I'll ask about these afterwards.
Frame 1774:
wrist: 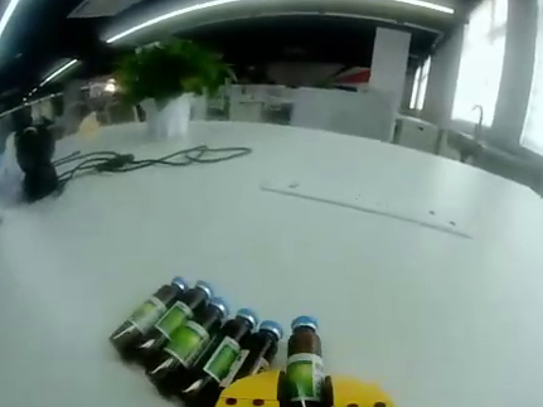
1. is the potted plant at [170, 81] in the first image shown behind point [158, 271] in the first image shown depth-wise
Yes
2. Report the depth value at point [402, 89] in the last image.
Approximately 4138 millimeters.
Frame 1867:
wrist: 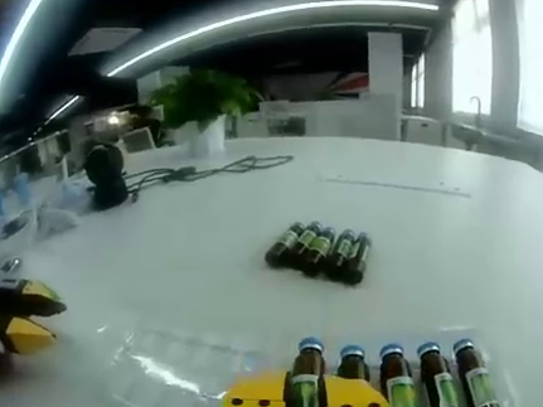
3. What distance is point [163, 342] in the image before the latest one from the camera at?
Looks like 127 millimeters.
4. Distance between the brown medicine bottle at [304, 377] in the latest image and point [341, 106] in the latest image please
Close to 1572 millimeters.
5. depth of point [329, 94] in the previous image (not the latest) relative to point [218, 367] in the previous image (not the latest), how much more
Close to 1212 millimeters.
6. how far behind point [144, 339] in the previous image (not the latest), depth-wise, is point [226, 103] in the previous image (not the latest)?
4131 millimeters.
